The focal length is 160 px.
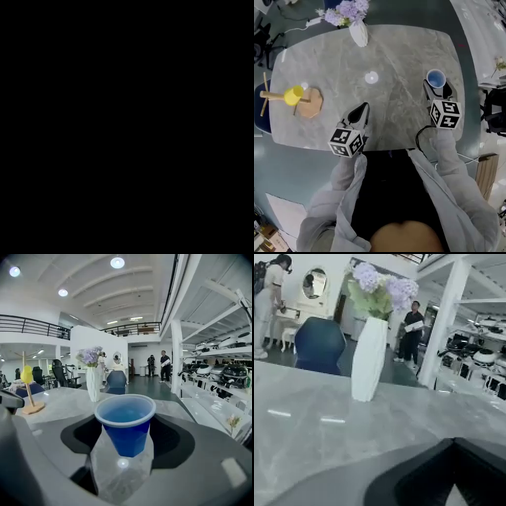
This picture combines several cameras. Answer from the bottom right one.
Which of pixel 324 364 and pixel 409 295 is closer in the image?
pixel 409 295

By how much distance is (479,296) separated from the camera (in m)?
3.550

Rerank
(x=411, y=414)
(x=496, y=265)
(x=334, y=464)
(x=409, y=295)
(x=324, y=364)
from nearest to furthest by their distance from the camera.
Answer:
(x=334, y=464) < (x=409, y=295) < (x=411, y=414) < (x=324, y=364) < (x=496, y=265)

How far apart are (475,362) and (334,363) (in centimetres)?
152.4

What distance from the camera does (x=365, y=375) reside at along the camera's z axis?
0.410 m

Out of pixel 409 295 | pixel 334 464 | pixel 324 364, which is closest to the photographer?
pixel 334 464

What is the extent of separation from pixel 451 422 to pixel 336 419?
0.283 metres

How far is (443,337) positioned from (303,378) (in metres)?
2.425

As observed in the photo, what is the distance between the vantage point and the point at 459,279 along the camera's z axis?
2.075 meters

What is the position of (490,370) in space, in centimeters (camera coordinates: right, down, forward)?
(111.5, -7.9, 134.3)

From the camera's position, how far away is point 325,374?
55.1 cm

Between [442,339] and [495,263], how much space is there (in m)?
1.790

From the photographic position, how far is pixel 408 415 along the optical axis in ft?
1.342

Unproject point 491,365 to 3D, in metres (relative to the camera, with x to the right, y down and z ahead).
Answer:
(1.217, -0.147, 1.443)

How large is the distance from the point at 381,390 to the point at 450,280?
2638 mm

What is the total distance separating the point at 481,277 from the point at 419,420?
3.643 meters

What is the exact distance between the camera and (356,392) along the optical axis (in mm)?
435

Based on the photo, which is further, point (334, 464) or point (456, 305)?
point (456, 305)

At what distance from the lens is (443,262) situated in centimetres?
250.4

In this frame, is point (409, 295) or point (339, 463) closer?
point (339, 463)

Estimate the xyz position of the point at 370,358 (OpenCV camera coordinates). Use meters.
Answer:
(-0.023, -0.052, 0.394)

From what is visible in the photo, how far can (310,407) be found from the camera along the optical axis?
0.372 m

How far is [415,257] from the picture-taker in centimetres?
397.0
